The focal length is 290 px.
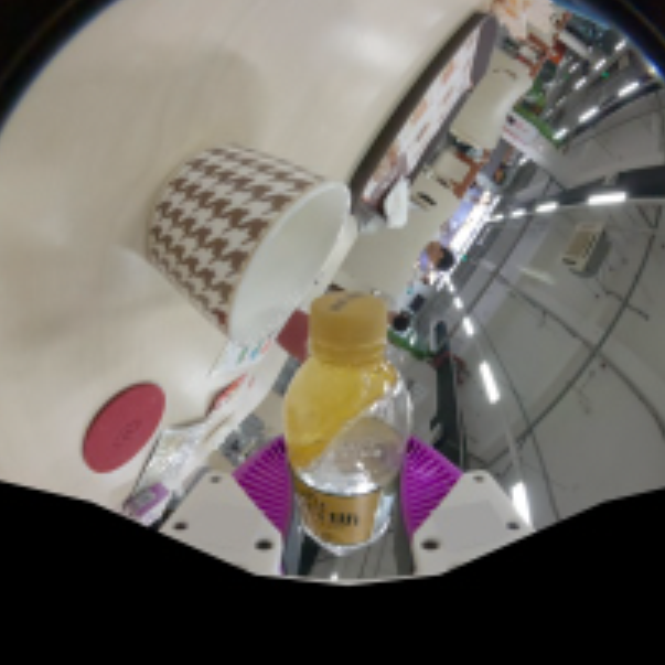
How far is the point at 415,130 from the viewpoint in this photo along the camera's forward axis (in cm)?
29.6

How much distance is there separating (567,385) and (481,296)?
4.175 metres

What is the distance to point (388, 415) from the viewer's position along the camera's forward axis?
0.094 meters

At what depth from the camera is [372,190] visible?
33.4 cm

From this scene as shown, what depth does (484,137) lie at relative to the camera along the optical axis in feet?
1.717

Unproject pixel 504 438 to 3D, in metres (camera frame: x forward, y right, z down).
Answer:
(3.581, 2.562, 1.632)

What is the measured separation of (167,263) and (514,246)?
763.2cm

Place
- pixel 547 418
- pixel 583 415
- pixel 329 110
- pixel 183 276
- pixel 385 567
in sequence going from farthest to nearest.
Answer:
pixel 385 567 → pixel 547 418 → pixel 583 415 → pixel 329 110 → pixel 183 276

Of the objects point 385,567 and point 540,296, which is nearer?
point 385,567

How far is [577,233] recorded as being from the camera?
299.1 centimetres

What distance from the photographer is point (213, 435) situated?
1.258ft

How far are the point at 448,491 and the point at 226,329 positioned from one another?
9.5 centimetres

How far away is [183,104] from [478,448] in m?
5.126

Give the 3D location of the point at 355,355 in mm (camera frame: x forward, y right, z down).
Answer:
(91, 7, 7)

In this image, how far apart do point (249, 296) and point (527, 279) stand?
6359 mm

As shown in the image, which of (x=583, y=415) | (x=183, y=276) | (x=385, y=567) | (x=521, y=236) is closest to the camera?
(x=183, y=276)

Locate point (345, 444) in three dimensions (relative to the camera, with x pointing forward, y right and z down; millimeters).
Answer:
(92, 4, 38)

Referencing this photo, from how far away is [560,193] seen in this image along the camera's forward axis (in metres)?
3.934

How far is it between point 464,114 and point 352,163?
1.840 feet

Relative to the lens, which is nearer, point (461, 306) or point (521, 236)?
point (521, 236)

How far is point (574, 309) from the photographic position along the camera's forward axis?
10.401ft

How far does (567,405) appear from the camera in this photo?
260.7cm

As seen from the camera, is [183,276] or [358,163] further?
[358,163]
